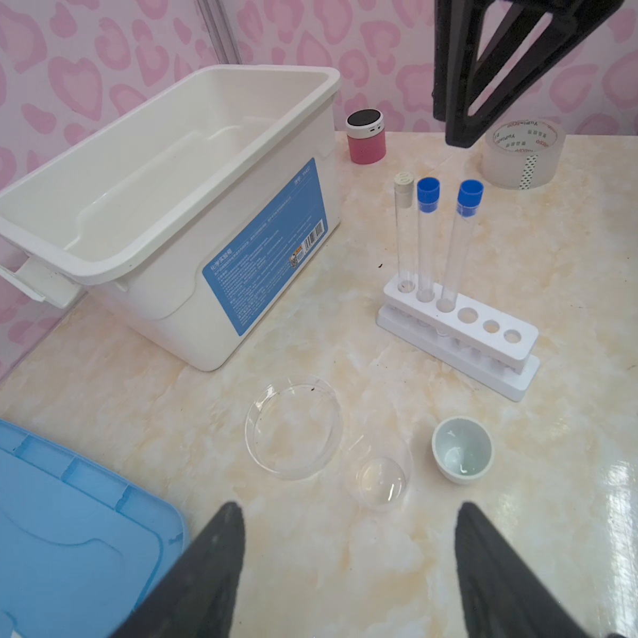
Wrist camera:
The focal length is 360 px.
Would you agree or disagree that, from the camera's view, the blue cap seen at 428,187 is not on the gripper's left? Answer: agree
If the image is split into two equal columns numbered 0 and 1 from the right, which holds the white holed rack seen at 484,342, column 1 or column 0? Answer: column 0
